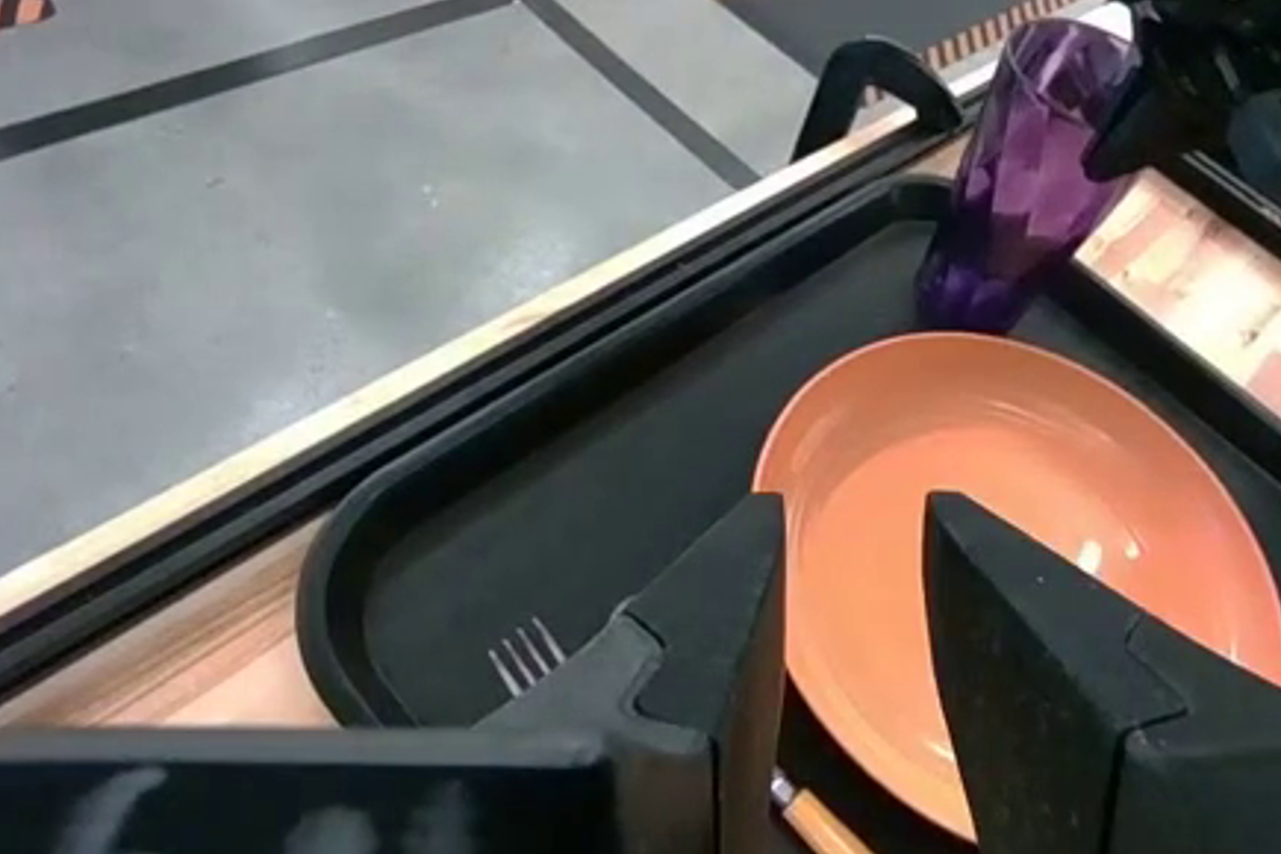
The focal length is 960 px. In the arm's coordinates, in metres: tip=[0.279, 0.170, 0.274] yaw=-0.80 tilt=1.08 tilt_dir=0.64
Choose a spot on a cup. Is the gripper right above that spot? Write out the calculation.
Cup: pixel (1035, 169)
Going straight down, the gripper lands: below the image
Offset right in the image ≈ 0.146 m
Offset up in the image ≈ 0.306 m
Image right, in the arm's axes = (cos(yaw), sin(yaw)) = (cos(-0.80), sin(-0.80)) = (0.697, -0.717)
Image up, in the arm's axes = (-sin(yaw), cos(yaw)) = (0.717, 0.697)
Move = offset right * image right + offset up * image up = 0.146 * (0.697, -0.717) + 0.306 * (0.717, 0.697) = (0.321, 0.109) m
Goal = tip + move = (0.279, 0.170) + (0.321, 0.109) = (0.600, 0.279) m
Length of the move = sqrt(0.321^2 + 0.109^2) = 0.339 m
Lined up (within 0.02 m)? 0.339 >= 0.02, so no
